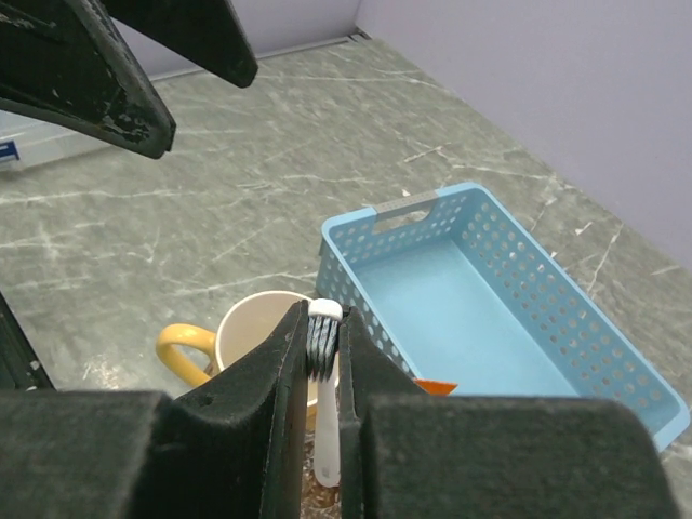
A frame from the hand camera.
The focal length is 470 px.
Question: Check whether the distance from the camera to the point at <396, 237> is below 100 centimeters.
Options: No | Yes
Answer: Yes

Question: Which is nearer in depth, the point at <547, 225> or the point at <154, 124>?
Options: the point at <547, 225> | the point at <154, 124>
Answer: the point at <154, 124>

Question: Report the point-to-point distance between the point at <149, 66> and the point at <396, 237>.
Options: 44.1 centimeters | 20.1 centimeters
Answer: 44.1 centimeters

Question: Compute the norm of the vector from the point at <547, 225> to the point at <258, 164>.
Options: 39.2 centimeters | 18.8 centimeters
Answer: 39.2 centimeters

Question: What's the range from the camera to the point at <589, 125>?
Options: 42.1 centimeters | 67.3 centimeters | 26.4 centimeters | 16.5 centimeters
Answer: 67.3 centimeters

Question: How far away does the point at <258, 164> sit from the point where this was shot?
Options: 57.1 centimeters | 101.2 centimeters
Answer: 57.1 centimeters

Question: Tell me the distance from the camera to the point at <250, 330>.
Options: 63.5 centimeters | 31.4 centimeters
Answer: 31.4 centimeters

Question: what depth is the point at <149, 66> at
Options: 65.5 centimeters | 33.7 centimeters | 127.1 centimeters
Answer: 65.5 centimeters

